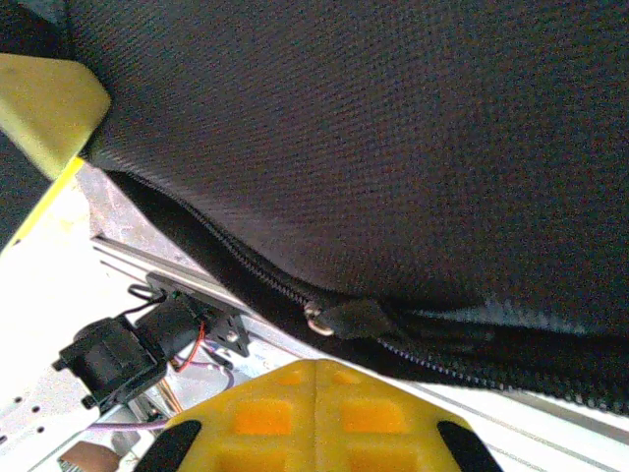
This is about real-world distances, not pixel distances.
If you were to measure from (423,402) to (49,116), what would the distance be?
0.384 feet

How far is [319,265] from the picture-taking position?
10.4cm

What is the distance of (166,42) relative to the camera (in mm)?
107

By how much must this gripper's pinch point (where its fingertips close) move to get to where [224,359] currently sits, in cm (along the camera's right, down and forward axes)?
(-12.3, 13.0, 40.7)

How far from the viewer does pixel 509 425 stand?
229mm

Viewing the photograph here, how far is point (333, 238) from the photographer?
9.8 cm

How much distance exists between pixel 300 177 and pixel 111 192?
0.470 m

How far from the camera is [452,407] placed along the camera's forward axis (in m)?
0.253

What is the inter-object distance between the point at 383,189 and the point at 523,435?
0.217 meters

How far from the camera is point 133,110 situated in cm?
12.3

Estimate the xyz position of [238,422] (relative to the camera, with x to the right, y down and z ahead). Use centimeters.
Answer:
(-1.5, 3.5, 7.0)

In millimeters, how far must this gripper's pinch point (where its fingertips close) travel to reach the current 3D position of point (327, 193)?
45

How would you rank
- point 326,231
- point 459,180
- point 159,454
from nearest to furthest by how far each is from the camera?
point 159,454
point 459,180
point 326,231

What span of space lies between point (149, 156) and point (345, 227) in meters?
0.072

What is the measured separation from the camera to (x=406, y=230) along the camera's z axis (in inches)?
3.45

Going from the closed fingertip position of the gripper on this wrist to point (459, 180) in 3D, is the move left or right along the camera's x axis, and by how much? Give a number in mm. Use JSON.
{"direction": "right", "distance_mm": 28}

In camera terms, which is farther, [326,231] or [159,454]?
[326,231]

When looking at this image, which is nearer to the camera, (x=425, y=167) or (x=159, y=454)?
(x=159, y=454)

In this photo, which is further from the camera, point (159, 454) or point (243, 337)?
point (243, 337)

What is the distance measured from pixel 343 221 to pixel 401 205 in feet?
0.052

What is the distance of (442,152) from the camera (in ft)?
0.255

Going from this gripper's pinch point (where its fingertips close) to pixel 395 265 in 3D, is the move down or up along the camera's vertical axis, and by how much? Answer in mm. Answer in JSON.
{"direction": "up", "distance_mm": 28}

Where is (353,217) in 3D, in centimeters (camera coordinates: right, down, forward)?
(0.8, -0.4, 9.4)

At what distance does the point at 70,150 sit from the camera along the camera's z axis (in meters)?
0.107

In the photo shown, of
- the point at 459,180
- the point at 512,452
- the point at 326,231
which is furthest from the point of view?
the point at 512,452

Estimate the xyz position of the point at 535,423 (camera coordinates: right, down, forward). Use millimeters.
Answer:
(123, 108, 216)

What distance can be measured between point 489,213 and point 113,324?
428mm
